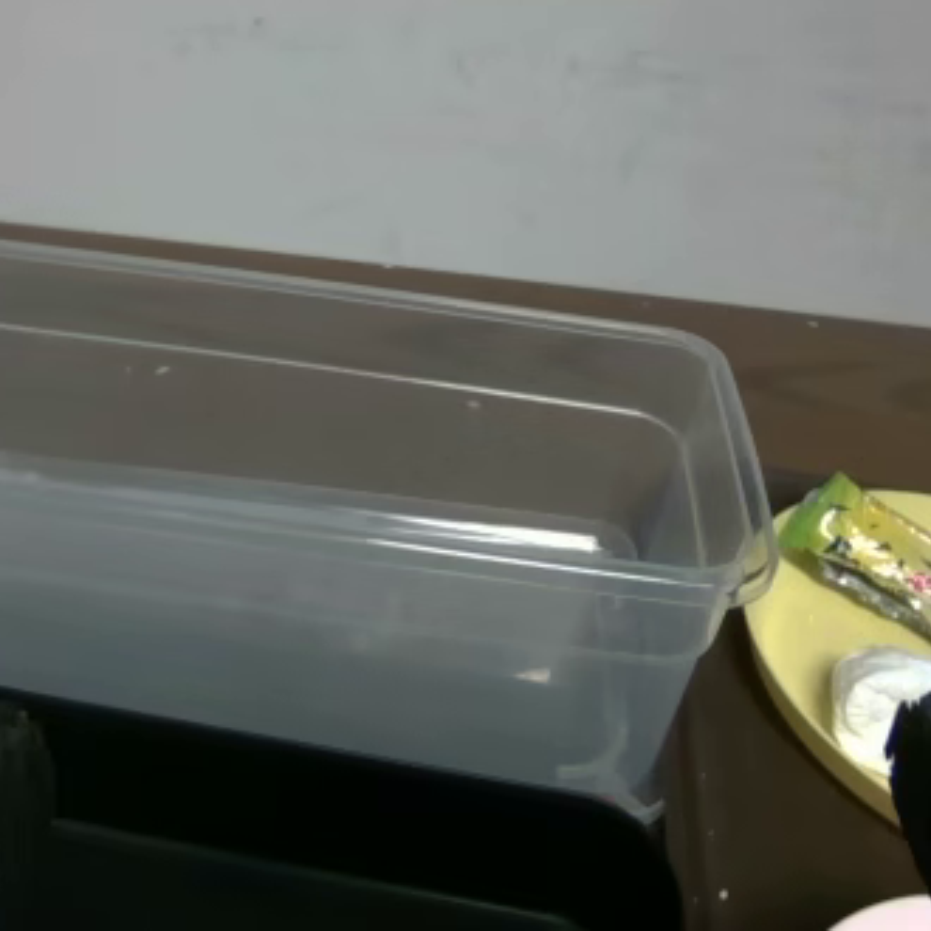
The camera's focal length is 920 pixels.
**Question:** how much left or right till im lined up with the black tray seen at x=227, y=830
(1) right by 64 mm (2) left by 64 mm
**Answer:** 2

**Question:** Along the gripper's forward direction, how far do the fingertips have left to the black tray?
(1) 104 mm (2) 74 mm
**Answer:** 1

**Question:** wrist cam: the black tray above or below the jaws' center line, how far
(1) down by 138 mm (2) up by 138 mm
**Answer:** 1

